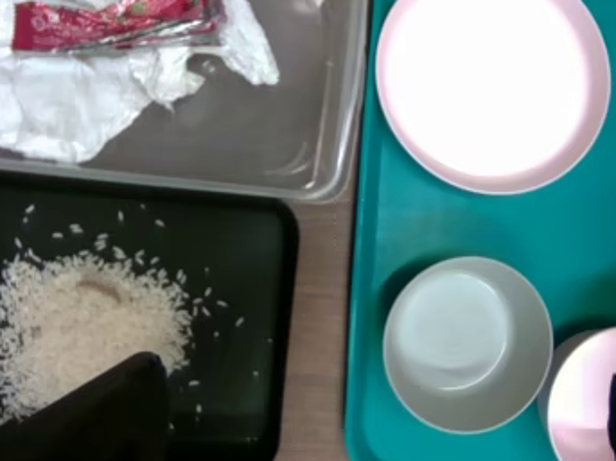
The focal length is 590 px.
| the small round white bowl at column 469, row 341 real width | 120 millimeters. |
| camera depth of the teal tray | 469 millimeters. |
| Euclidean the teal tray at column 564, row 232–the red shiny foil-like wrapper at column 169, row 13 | 335 millimeters. |
